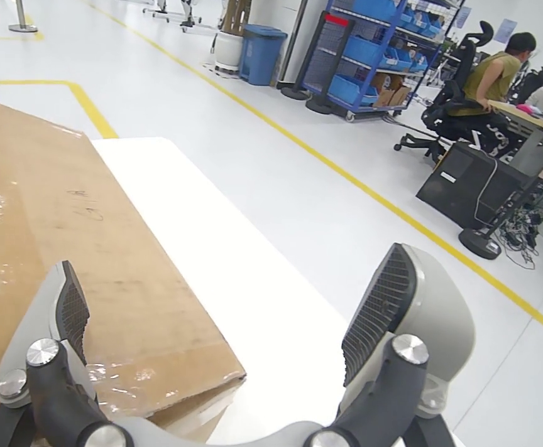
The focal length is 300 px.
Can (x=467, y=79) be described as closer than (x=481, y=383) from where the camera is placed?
No

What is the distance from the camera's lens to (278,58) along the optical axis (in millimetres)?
3433

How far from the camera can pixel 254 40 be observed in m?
3.204

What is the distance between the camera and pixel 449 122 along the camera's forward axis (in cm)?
286.7

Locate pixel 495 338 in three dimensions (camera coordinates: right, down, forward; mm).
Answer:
(961, 501, 1437)

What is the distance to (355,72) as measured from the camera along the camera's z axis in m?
3.375

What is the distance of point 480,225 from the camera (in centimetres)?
210.2

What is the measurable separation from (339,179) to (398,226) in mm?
503

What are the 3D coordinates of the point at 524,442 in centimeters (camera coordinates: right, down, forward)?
(86.2, 74.4, 109.7)

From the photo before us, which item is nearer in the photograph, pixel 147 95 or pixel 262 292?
pixel 262 292

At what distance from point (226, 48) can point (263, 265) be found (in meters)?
3.584

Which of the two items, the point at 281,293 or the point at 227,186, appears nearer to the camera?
the point at 281,293

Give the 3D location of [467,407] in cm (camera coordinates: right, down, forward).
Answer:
(67.5, 64.3, 113.4)

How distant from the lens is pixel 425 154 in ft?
10.095

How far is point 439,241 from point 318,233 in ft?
2.572

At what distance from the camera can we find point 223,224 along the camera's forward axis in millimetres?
512

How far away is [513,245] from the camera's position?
2.126 metres

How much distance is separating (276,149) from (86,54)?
6.809 ft

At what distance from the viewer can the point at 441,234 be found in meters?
1.995

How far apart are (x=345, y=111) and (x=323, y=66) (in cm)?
54.4

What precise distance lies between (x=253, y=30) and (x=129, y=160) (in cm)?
317.9

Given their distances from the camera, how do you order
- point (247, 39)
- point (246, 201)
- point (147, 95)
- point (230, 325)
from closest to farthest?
point (230, 325)
point (246, 201)
point (147, 95)
point (247, 39)

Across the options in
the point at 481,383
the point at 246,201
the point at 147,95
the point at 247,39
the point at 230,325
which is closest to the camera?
the point at 230,325
